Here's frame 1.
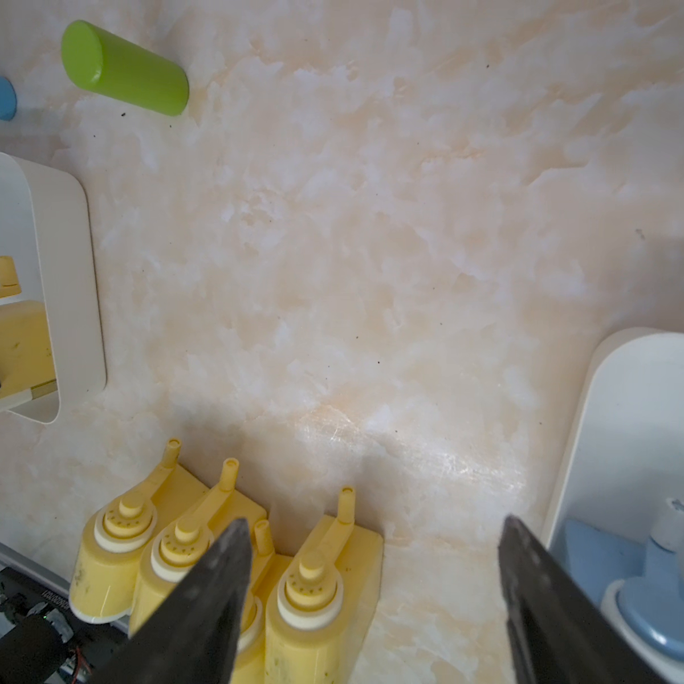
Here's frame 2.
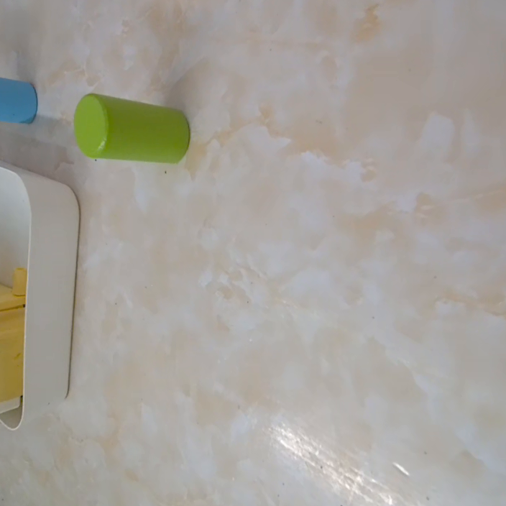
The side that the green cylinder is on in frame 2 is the left.
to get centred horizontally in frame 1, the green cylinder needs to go right.
